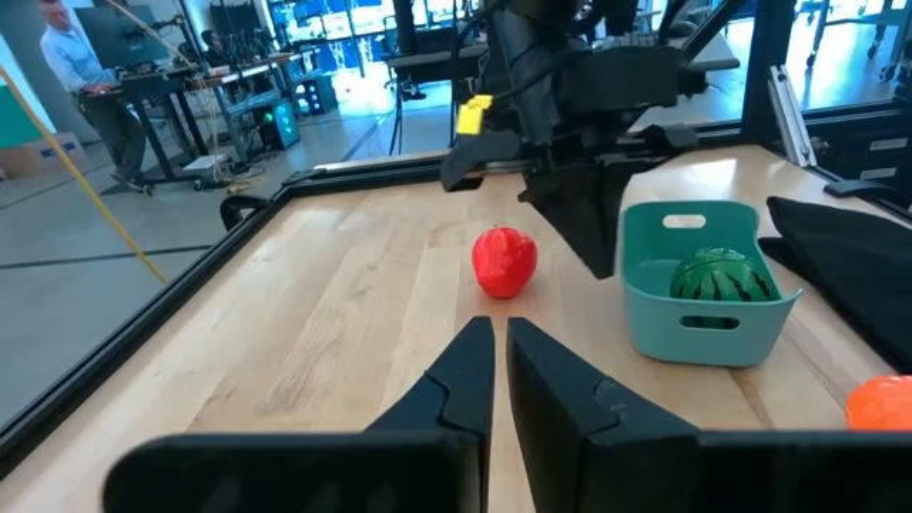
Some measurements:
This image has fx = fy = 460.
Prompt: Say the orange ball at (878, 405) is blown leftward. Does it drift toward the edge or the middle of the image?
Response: the middle

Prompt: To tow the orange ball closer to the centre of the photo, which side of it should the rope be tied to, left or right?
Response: left

